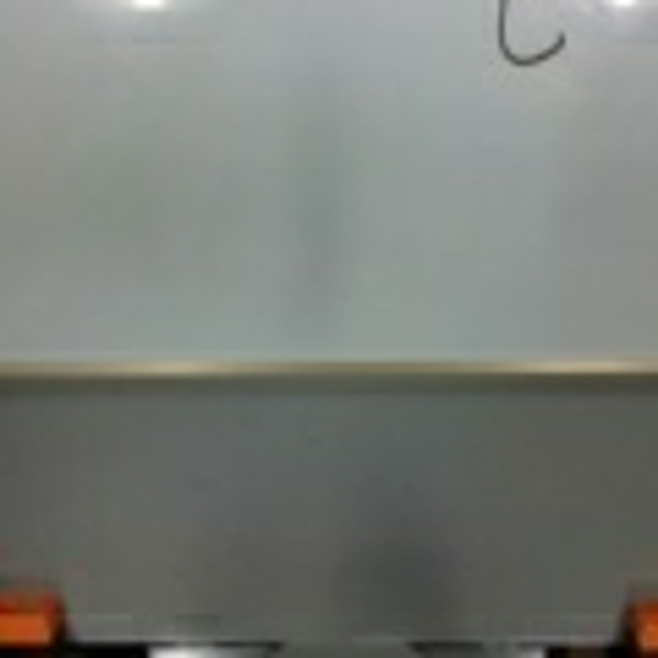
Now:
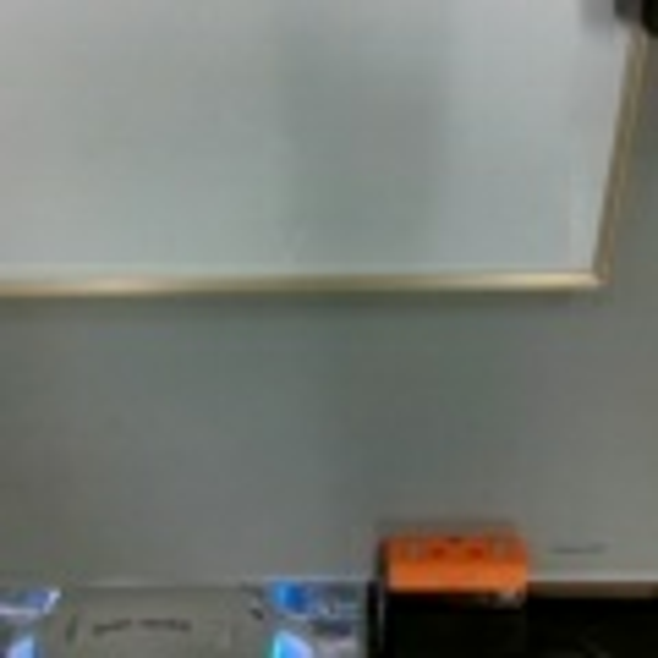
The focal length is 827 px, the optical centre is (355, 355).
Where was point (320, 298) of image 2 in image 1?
[608, 381]
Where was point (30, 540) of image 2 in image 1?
[319, 595]
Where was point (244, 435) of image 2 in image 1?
[521, 502]
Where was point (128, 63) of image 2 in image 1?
[494, 190]
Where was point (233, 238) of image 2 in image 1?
[548, 329]
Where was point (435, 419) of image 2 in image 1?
out of view
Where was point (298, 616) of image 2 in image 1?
out of view
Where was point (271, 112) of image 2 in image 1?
[600, 227]
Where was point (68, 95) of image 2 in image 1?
[441, 216]
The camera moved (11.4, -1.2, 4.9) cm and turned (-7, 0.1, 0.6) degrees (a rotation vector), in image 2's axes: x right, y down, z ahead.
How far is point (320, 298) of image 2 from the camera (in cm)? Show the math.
Same point in image 1: (608, 381)
Lens distortion: small
Corrected for the turn = (608, 381) rotated by (7, -0.1, -0.6) degrees = (607, 277)
Parallax in x = 607 − 320 = 287 px
Pixels from centre = 607 − 355 = 252 px
Depth = (focal length × move right − pixels from centre × move ahead) ÷ parallax = (827 × 11.4 − 252 × 4.9) ÷ 287 = (9427.8 − 1234.8) ÷ 287 = 8193 ÷ 287 = 28.5 cm
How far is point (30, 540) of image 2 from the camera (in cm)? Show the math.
Same point in image 1: (319, 595)
Lens distortion: small
Corrected for the turn = (319, 595) rotated by (7, -0.1, -0.6) degrees = (320, 489)
Parallax in x = 320 − 30 = 290 px
Pixels from centre = 320 − 355 = -35 px
Depth = (focal length × move right − pixels from centre × move ahead) ÷ parallax = (827 × 11.4 − (-35) × 4.9) ÷ 290 = (9427.8 − (-171.5)) ÷ 290 = 9599.3 ÷ 290 = 33.1 cm
